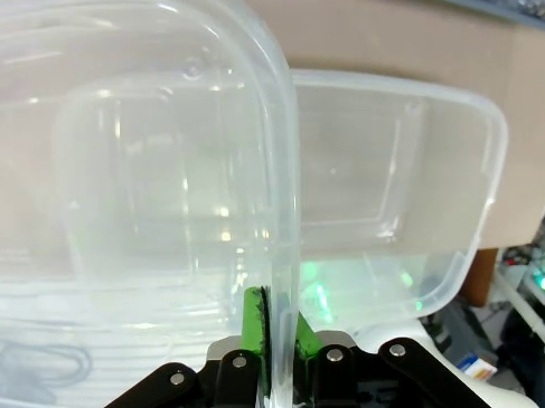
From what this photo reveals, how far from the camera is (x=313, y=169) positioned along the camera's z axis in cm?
38.2

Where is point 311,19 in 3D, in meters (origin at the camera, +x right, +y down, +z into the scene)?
(0.033, -0.157, 0.319)

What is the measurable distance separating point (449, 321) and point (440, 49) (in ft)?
4.992

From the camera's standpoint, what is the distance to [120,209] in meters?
0.343

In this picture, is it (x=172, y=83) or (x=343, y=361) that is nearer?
(x=343, y=361)

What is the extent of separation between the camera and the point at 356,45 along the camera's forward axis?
13.19 inches

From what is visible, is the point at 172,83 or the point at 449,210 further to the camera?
the point at 449,210

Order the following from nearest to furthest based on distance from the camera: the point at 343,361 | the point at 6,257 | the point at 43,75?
the point at 343,361 → the point at 43,75 → the point at 6,257

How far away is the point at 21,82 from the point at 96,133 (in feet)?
0.271

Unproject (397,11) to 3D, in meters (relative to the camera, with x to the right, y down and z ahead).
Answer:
(0.112, -0.173, 0.325)

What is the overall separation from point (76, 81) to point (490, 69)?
0.392 metres

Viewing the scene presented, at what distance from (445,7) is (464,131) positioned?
0.127 meters

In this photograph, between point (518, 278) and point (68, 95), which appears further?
point (518, 278)

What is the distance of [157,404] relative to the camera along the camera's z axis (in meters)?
0.089

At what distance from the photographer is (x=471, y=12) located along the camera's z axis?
332mm

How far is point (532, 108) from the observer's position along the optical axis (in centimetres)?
39.2

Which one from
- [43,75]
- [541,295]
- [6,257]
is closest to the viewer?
[43,75]

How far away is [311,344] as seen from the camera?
0.119 m

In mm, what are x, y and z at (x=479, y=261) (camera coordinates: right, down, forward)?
(934, 250, 1656)

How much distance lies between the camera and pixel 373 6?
12.60 inches

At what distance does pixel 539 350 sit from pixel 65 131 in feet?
7.290

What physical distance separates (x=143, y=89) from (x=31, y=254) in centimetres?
20.0

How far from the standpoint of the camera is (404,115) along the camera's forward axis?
0.371m
